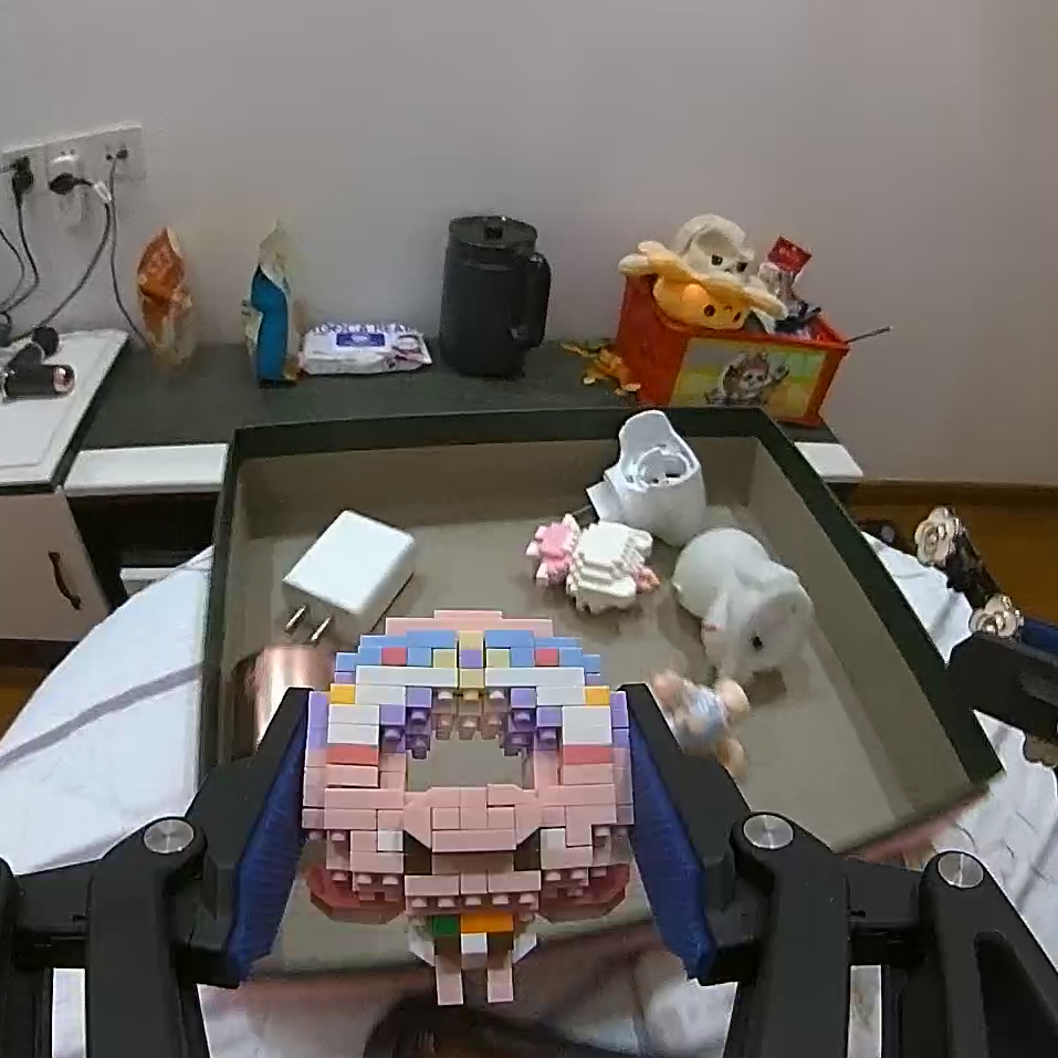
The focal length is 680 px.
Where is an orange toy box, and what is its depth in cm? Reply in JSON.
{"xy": [731, 353], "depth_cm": 92.3}
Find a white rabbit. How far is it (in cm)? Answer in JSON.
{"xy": [749, 614], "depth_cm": 25.2}
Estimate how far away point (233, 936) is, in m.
0.063
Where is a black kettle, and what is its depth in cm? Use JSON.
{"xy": [491, 311], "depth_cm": 95.0}
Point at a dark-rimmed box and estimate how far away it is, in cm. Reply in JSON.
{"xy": [898, 619], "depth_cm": 25.1}
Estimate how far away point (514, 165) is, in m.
0.934
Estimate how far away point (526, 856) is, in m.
0.092
